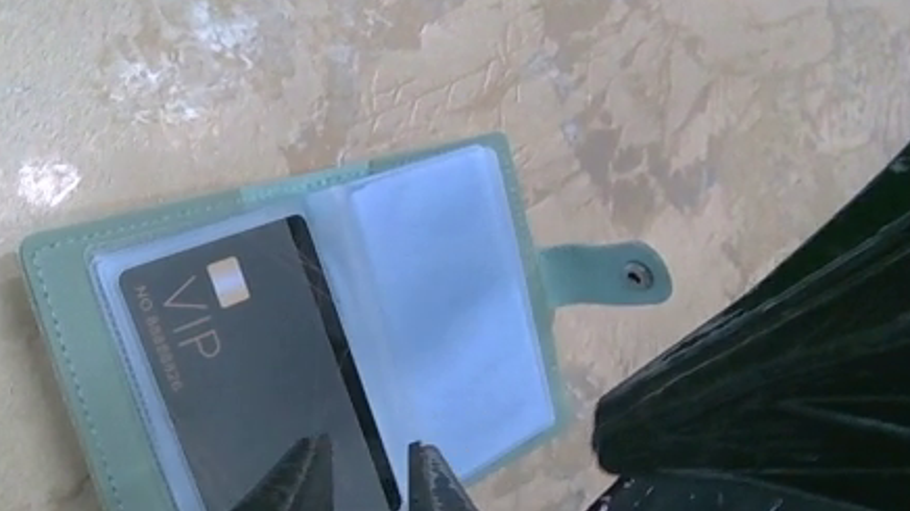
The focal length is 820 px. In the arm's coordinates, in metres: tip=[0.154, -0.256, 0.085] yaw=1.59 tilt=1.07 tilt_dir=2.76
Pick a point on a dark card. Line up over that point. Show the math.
Dark card: pixel (234, 313)
Going straight down, the gripper lands at: (228, 445)
Gap right in the image ≈ 0.000 m
Gap up in the image ≈ 0.032 m
Image right, in the arm's axes = (cos(yaw), sin(yaw)) = (cos(1.59), sin(1.59)) = (-0.019, 1.000)
Image up, in the arm's axes = (-sin(yaw), cos(yaw)) = (-1.000, -0.019)
Move = gap right × image right + gap up × image up = 0.000 × (-0.019, 1.000) + 0.032 × (-1.000, -0.019) = (-0.032, -0.001) m
New position = tip + move = (0.154, -0.256) + (-0.032, -0.001) = (0.122, -0.257) m
Length of the move = √((-0.032)² + (-0.001)²) = 0.032 m
Lined up already (within 0.02 m)? 0.032 ≥ 0.02, so no
